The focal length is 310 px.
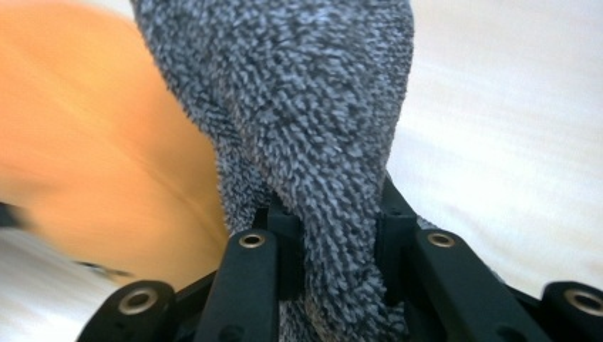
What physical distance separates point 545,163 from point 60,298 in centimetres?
31.9

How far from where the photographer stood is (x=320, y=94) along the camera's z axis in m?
0.073

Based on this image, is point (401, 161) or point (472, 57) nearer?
point (401, 161)

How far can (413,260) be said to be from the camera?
0.070 m

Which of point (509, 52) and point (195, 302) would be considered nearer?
point (195, 302)

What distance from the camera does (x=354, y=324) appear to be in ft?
0.238

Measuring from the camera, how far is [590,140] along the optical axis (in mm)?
216

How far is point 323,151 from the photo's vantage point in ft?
0.243

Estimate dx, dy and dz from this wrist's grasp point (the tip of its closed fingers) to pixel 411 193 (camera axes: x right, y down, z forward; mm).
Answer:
(64, 8, 89)

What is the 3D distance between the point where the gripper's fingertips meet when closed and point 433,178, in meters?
0.122

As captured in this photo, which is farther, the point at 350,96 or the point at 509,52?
the point at 509,52

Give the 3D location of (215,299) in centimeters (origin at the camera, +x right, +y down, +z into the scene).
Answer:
(-1.5, 2.3, 5.4)

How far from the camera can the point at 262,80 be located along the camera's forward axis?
75mm

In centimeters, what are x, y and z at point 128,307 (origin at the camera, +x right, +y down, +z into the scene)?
(-3.2, 2.6, 5.8)

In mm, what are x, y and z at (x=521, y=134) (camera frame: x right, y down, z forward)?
(157, -26, 219)

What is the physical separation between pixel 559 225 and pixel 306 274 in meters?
0.195

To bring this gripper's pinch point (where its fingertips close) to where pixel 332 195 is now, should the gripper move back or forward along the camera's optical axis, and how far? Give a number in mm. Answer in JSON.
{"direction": "back", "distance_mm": 38}

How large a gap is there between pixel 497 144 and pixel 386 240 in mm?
185

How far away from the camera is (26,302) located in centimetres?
17.9

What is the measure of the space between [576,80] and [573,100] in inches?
0.81

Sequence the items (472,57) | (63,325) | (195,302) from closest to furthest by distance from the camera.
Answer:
(195,302) → (63,325) → (472,57)

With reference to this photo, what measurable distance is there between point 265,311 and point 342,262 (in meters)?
0.028

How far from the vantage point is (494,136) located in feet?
0.717

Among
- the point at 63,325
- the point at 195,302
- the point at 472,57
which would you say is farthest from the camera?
the point at 472,57

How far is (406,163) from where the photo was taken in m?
0.211

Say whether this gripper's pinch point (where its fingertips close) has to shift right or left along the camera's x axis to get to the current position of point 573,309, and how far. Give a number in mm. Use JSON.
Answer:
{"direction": "right", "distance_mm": 38}
